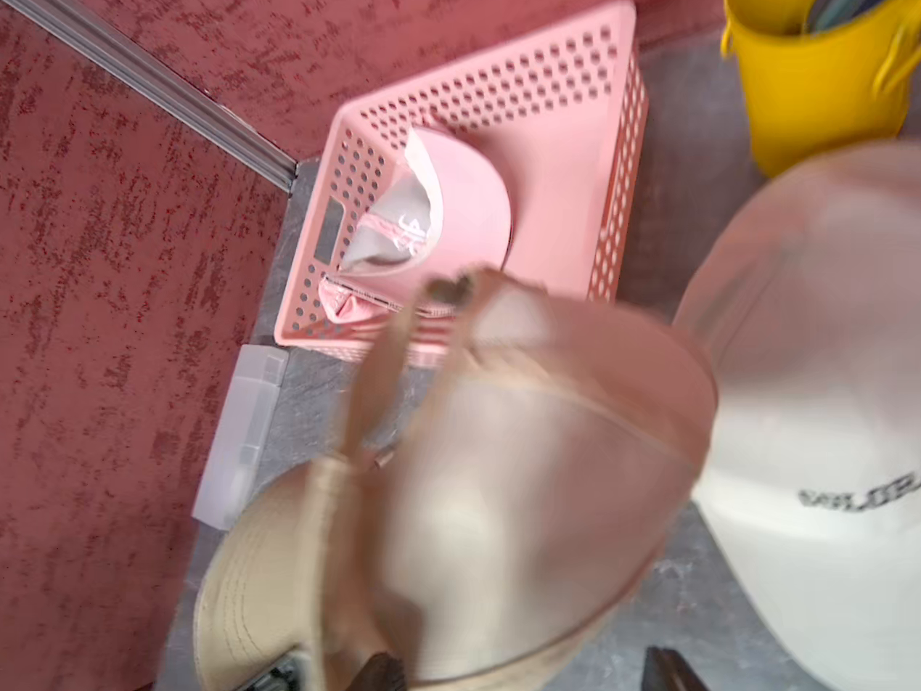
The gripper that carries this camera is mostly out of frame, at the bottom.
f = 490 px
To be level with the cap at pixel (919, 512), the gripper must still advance 13 cm.
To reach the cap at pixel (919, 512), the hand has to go right.
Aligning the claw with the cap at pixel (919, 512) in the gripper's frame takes 20 cm to the right and 7 cm down.
